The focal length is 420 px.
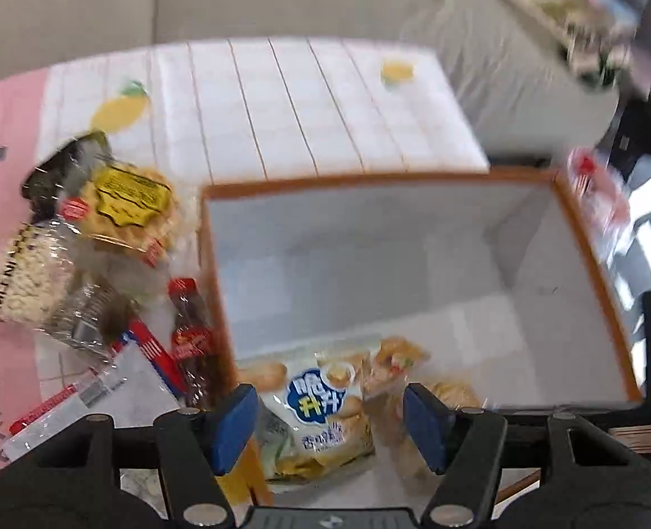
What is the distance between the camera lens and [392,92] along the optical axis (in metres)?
0.482

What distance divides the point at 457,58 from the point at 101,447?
0.725 meters

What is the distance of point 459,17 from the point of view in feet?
2.036

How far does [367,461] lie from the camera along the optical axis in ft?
0.958

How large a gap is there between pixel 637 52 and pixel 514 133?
24.44 inches

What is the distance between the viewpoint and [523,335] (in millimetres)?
384

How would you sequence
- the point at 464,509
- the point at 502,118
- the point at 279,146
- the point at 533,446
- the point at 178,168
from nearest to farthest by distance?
1. the point at 464,509
2. the point at 533,446
3. the point at 178,168
4. the point at 279,146
5. the point at 502,118

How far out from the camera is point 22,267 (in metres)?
0.264

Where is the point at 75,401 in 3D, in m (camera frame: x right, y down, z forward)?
(-0.170, 0.090, 0.237)

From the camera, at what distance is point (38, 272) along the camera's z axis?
0.879ft

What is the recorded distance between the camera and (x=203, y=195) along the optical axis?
22.5 centimetres

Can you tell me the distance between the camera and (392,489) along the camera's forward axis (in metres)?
0.289

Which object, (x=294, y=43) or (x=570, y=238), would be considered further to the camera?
(x=294, y=43)

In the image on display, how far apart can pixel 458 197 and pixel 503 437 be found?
0.266 m

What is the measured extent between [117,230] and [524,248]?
0.357 m

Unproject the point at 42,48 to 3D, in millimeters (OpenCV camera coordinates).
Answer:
(-354, -280, 387)

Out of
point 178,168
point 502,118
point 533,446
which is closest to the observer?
point 533,446

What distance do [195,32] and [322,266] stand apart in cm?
35.5

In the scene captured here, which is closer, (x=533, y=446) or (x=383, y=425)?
(x=533, y=446)

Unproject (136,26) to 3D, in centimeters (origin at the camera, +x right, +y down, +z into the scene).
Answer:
(-24.6, -31.6, 44.7)

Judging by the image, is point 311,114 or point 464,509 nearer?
point 464,509

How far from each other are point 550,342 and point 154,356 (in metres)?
0.342

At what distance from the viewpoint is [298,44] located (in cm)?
47.8
